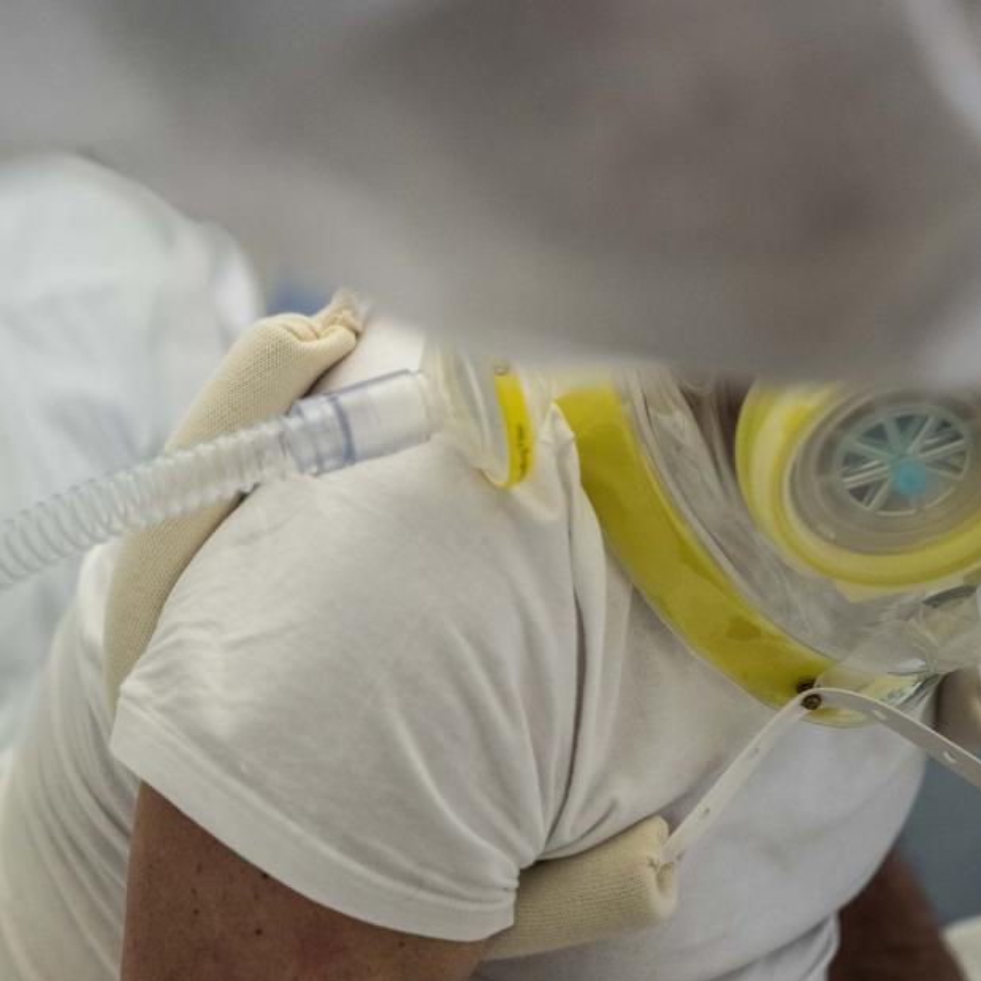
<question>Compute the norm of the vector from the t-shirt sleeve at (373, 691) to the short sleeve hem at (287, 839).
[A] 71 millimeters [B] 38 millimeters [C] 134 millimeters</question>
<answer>[A]</answer>
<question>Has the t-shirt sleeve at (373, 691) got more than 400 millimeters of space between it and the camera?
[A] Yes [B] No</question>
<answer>[A]</answer>
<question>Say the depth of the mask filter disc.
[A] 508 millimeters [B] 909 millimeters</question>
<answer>[B]</answer>
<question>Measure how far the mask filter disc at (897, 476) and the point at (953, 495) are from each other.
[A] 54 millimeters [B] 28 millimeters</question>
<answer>[B]</answer>
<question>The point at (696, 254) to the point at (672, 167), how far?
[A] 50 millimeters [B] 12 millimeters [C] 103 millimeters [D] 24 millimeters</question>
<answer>[D]</answer>
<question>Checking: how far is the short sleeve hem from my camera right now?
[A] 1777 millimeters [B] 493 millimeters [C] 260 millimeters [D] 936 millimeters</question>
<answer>[D]</answer>
